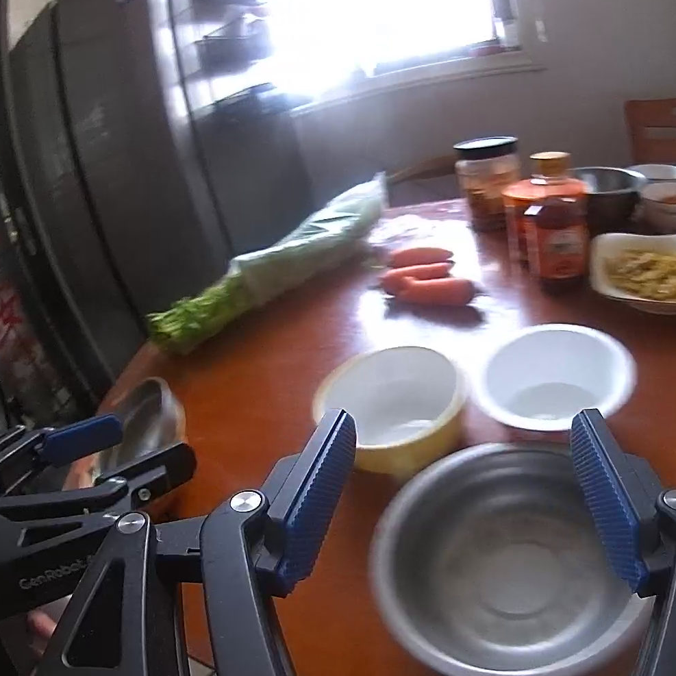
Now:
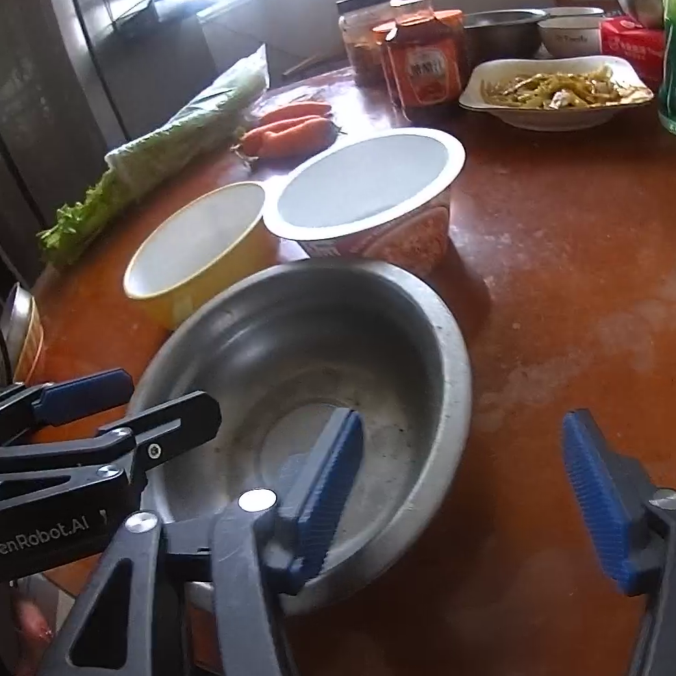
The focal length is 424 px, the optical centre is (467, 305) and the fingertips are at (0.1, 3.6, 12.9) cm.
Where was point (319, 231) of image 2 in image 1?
[537, 423]
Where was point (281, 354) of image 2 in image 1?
[491, 506]
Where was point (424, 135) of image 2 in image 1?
[594, 337]
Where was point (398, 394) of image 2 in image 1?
[587, 541]
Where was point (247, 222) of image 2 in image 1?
[445, 393]
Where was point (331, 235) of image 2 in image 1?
[548, 428]
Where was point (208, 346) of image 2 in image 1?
[437, 499]
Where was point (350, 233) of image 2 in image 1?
[563, 429]
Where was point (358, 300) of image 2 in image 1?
[563, 475]
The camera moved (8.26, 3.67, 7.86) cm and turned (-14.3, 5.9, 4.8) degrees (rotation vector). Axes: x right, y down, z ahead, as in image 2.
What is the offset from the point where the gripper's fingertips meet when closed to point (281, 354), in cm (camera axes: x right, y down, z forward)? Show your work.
Same point in image 1: (491, 506)
Lens distortion: too large to triangulate
Estimated depth ~ 18.0 cm
Right of the camera ~ -8.5 cm
Down from the camera ~ 2.2 cm
From the fingertips = (right, down, depth) - fingertips = (-8.5, 2.2, 18.0) - (0.1, 3.6, 12.9) = (-8.6, -1.4, 5.1) cm
Between the fingers? no
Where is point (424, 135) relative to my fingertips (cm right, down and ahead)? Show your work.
Same point in image 1: (594, 337)
Lens distortion: small
Corrected for the turn = (594, 337) rotated by (14.3, -5.9, -4.8) degrees = (547, 222)
Parallax in x = 547 - 424 = 123 px
Pixels from centre = 547 - 467 = 80 px
Depth = (focal length * move right - pixels from centre * move ahead) / parallax = (424 * 8.26 - 80 * 7.86) / 123 = (3502.24 - 628.8) / 123 = 2873.44 / 123 = 23.4 cm
Right of the camera ~ -2.5 cm
Down from the camera ~ -9.9 cm
From the fingertips = (right, down, depth) - fingertips = (-2.5, -9.9, 23.4) - (0.1, 3.6, 12.9) = (-2.6, -13.5, 10.5) cm
Between the fingers? no
